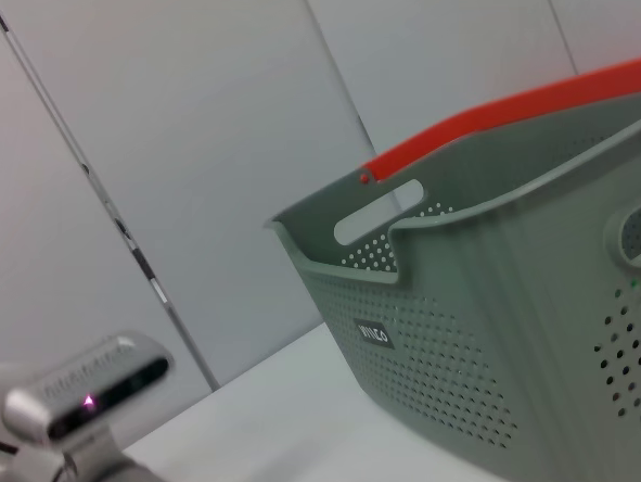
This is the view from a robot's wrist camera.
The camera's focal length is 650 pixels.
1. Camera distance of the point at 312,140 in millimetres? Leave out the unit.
906
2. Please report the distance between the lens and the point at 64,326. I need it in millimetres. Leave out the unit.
824
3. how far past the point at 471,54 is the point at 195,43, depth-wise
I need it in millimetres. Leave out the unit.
154
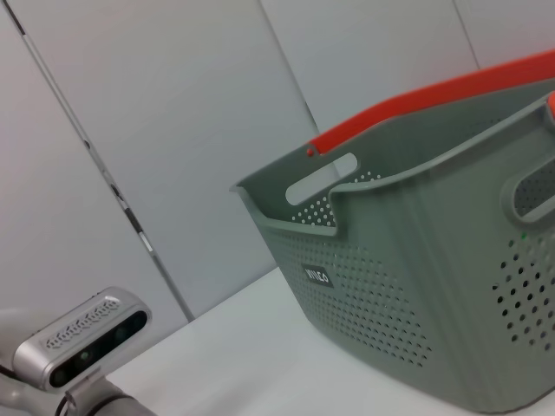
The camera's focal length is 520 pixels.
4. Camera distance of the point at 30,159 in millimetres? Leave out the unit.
788
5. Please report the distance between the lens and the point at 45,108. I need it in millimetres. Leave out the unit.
786
